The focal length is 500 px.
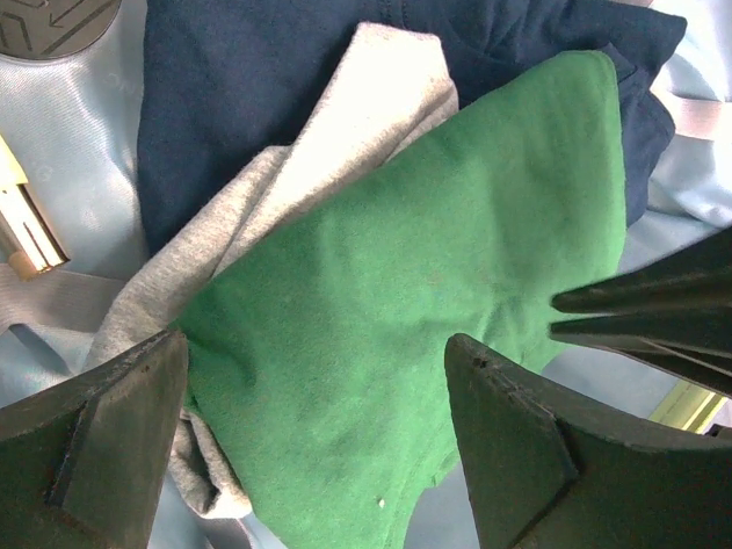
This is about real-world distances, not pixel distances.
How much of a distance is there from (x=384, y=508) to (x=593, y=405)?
0.483ft

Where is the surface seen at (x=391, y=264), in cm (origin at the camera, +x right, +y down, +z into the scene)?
(0.9, -0.4, 19.7)

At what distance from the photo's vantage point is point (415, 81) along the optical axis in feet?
0.680

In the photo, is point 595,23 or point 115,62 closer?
point 115,62

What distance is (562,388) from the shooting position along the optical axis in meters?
0.098

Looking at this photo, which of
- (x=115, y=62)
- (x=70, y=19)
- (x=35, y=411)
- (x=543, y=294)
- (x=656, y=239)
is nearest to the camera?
(x=35, y=411)

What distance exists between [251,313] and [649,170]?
11.12 inches

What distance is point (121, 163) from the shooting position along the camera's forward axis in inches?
6.95

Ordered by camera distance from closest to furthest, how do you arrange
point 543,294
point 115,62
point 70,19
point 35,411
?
point 35,411
point 70,19
point 115,62
point 543,294

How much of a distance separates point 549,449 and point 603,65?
0.735 feet

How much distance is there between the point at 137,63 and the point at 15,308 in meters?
0.098

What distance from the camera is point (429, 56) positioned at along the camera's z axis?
207 millimetres

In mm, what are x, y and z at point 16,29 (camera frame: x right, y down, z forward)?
(-109, -77, 147)

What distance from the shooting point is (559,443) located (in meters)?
0.079

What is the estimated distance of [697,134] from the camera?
33.4 centimetres

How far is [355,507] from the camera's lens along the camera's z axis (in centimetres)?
19.7

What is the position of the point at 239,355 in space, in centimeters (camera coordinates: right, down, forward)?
(-4.1, 2.6, 16.0)

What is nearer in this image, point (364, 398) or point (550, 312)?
point (364, 398)

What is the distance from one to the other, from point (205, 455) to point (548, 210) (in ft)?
0.608

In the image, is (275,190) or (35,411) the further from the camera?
(275,190)

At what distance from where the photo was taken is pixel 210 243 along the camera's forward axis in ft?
0.567

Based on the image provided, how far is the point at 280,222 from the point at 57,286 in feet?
0.273

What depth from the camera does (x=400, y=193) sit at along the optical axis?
0.196m
